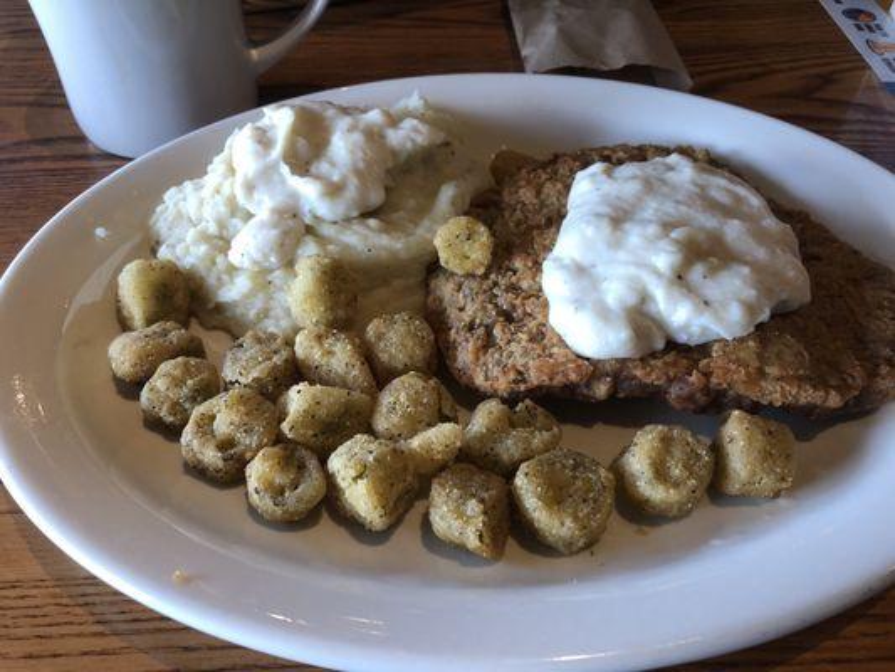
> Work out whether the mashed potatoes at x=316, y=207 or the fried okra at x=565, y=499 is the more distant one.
Probably the mashed potatoes.
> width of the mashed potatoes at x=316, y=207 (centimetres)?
About 10.6 cm across.
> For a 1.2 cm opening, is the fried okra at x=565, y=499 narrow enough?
no
